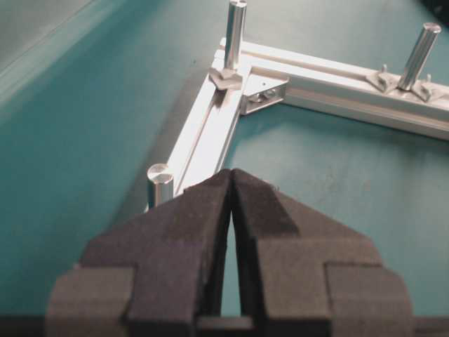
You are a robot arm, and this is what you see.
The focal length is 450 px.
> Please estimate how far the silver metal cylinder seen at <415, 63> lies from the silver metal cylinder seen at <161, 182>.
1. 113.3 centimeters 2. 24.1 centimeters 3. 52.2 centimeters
2
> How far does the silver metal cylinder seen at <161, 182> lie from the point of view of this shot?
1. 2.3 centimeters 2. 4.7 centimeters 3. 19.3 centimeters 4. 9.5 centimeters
3
